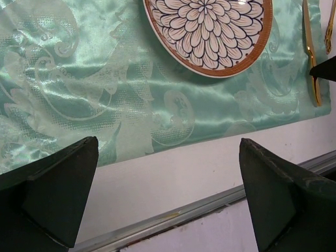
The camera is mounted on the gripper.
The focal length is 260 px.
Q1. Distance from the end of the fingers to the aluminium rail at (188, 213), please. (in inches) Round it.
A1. 10 inches.

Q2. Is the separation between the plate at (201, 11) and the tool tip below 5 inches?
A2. No.

